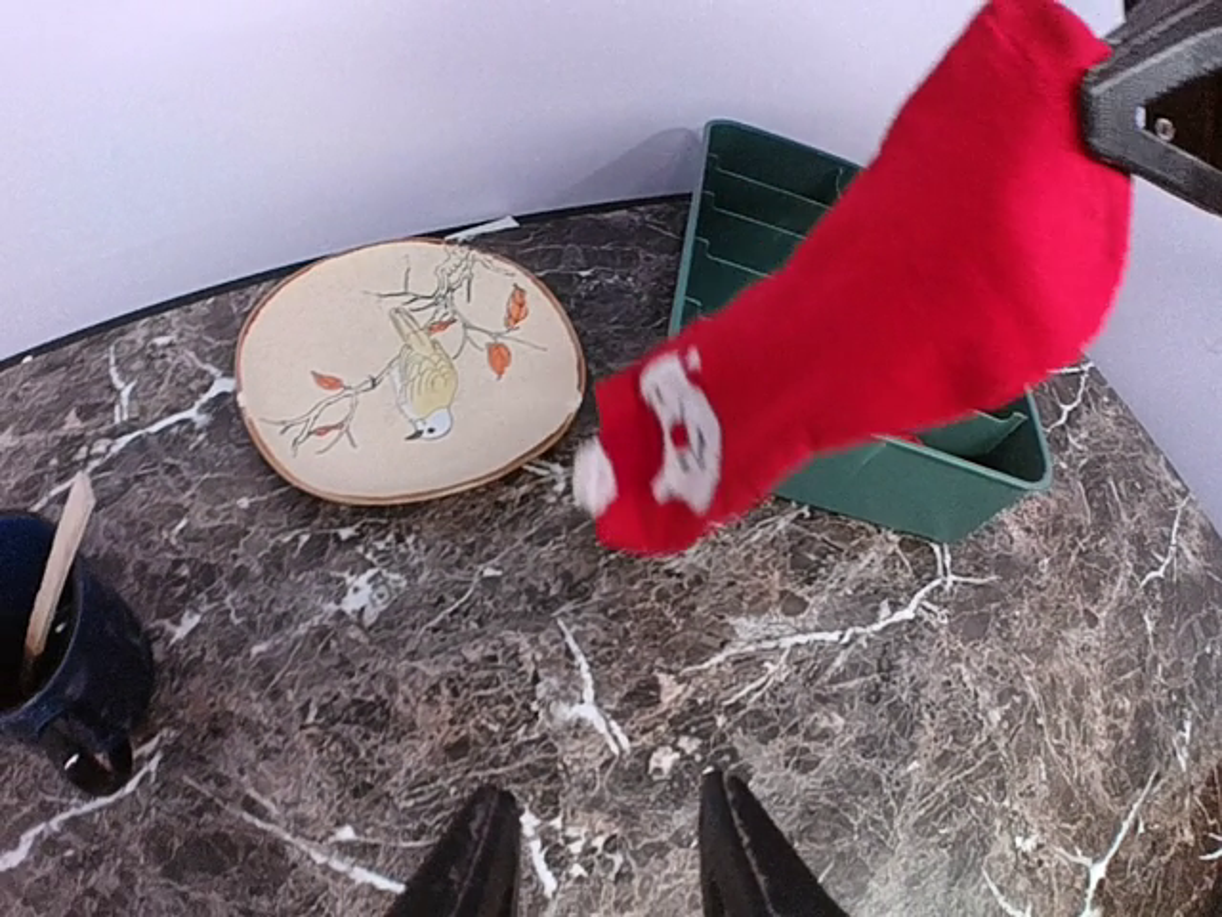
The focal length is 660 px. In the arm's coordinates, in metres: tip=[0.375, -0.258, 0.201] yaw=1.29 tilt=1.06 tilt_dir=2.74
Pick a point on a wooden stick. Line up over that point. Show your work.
Wooden stick: at (79, 507)
Going straight down, the gripper lands at: (516, 850)
Gap right in the picture ~ -0.168 m
Gap up in the picture ~ 0.083 m
Picture right, in the arm's axes = (cos(yaw), sin(yaw)) = (cos(1.29), sin(1.29)) = (0.277, 0.961)
Picture up, in the arm's axes = (-sin(yaw), cos(yaw)) = (-0.961, 0.277)
Move = gap right * picture right + gap up * picture up = -0.168 * (0.277, 0.961) + 0.083 * (-0.961, 0.277) = (-0.126, -0.138) m
New position = tip + move = (0.375, -0.258) + (-0.126, -0.138) = (0.249, -0.396) m
Length of the move = sqrt((-0.126)**2 + (-0.138)**2) = 0.187 m
Lined up to begin with (within 0.02 m)? 0.187 >= 0.02, so no
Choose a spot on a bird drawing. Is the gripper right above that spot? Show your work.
Bird drawing: at (422, 373)
Going straight down, the gripper lands at: (516, 850)
Gap right in the picture ~ -0.066 m
Gap up in the picture ~ 0.244 m
Picture right, in the arm's axes = (cos(yaw), sin(yaw)) = (cos(1.29), sin(1.29)) = (0.277, 0.961)
Picture up, in the arm's axes = (-sin(yaw), cos(yaw)) = (-0.961, 0.277)
Move = gap right * picture right + gap up * picture up = -0.066 * (0.277, 0.961) + 0.244 * (-0.961, 0.277) = (-0.253, 0.004) m
New position = tip + move = (0.375, -0.258) + (-0.253, 0.004) = (0.122, -0.254) m
Length of the move = sqrt((-0.253)**2 + 0.004**2) = 0.253 m
Lined up (within 0.02 m)? 0.253 >= 0.02, so no
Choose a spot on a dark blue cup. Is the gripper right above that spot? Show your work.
Dark blue cup: at (90, 696)
Going straight down, the gripper lands at: (516, 850)
Gap right in the picture ~ -0.173 m
Gap up in the picture ~ 0.030 m
Picture right, in the arm's axes = (cos(yaw), sin(yaw)) = (cos(1.29), sin(1.29)) = (0.277, 0.961)
Picture up, in the arm's axes = (-sin(yaw), cos(yaw)) = (-0.961, 0.277)
Move = gap right * picture right + gap up * picture up = -0.173 * (0.277, 0.961) + 0.030 * (-0.961, 0.277) = (-0.077, -0.158) m
New position = tip + move = (0.375, -0.258) + (-0.077, -0.158) = (0.298, -0.416) m
Length of the move = sqrt((-0.077)**2 + (-0.158)**2) = 0.176 m
Lined up (within 0.02 m)? 0.176 >= 0.02, so no
